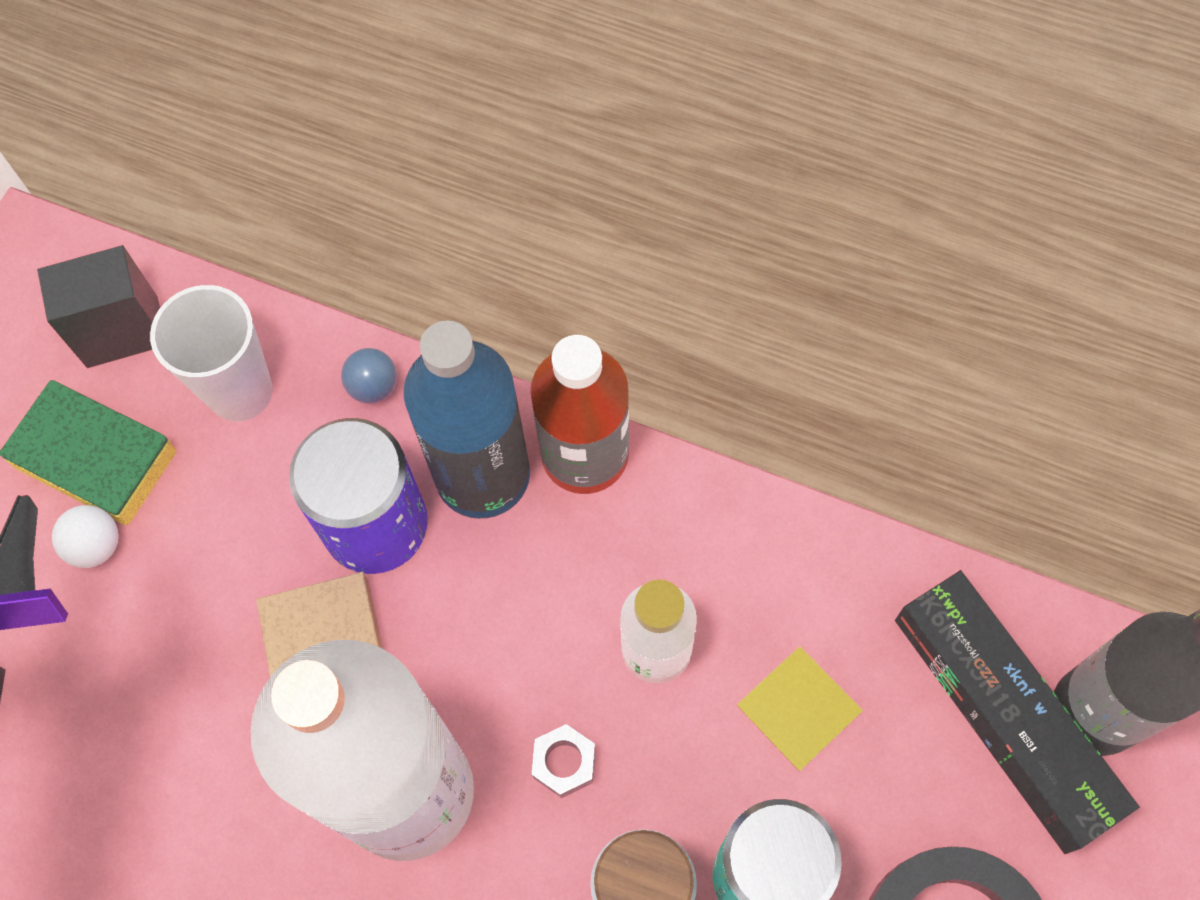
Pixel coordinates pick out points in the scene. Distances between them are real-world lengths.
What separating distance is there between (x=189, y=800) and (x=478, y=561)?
0.803 ft

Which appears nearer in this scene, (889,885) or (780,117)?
(889,885)

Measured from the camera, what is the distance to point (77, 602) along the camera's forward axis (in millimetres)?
987

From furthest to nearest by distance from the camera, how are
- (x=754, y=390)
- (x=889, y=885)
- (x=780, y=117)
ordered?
(x=780, y=117) > (x=754, y=390) > (x=889, y=885)

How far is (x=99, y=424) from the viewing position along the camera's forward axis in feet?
3.294

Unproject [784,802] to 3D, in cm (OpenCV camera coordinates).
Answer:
(10.4, 19.9, 81.0)

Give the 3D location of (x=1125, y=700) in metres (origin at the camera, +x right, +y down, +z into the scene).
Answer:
(0.302, 0.144, 0.823)

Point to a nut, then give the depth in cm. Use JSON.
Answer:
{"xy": [550, 744], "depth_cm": 92.4}

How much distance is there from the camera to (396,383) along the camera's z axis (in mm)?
1042

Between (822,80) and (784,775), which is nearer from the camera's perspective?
(784,775)

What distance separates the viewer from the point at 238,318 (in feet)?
3.226

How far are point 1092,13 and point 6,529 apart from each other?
1.923 m

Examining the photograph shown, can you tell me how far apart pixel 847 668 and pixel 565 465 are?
232mm

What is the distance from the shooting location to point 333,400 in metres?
1.038

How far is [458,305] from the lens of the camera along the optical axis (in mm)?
2008

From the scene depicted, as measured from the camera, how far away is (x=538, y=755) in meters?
0.922

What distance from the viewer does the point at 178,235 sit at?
2.058 meters

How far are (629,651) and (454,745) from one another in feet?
0.423

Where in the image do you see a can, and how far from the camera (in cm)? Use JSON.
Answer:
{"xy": [359, 495], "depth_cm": 89.4}
